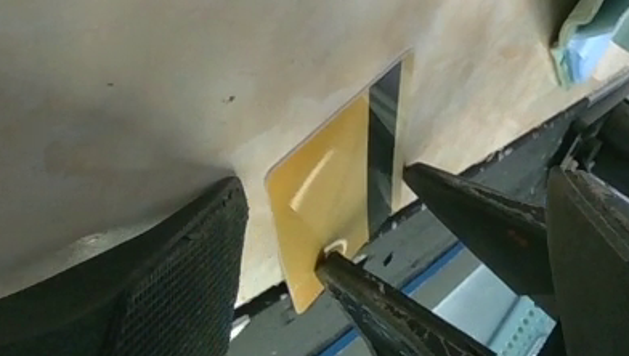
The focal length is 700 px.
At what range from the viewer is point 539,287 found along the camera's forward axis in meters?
0.223

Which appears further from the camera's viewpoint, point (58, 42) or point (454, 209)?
point (454, 209)

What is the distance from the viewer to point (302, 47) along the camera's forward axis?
139 mm

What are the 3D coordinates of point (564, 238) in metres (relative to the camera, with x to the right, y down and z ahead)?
(0.051, 0.012, 0.138)

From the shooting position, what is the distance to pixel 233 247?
137mm

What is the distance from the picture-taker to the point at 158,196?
5.31 inches

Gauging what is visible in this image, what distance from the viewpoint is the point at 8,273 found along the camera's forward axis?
4.60 inches

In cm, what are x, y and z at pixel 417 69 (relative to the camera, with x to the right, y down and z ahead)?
(2.9, -3.0, 19.2)

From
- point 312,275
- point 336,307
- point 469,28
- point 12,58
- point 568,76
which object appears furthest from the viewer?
point 568,76

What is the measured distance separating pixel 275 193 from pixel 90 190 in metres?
0.060

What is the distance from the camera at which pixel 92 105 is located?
10.6cm

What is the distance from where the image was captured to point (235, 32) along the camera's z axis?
120mm

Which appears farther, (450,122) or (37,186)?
(450,122)

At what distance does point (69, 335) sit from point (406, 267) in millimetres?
254

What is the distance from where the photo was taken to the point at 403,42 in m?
0.173

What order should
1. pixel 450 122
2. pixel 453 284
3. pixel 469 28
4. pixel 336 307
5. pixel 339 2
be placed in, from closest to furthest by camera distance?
1. pixel 339 2
2. pixel 469 28
3. pixel 450 122
4. pixel 336 307
5. pixel 453 284

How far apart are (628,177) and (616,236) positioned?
0.432 metres

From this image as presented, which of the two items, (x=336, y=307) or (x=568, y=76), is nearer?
(x=336, y=307)

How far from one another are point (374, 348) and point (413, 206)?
0.072 meters

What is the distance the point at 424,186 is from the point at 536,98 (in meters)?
0.127

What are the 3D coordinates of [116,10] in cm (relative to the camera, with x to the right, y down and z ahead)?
(-2.7, -2.3, 9.7)

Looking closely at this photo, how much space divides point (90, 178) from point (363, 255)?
0.503ft

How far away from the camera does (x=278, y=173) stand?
0.547 feet
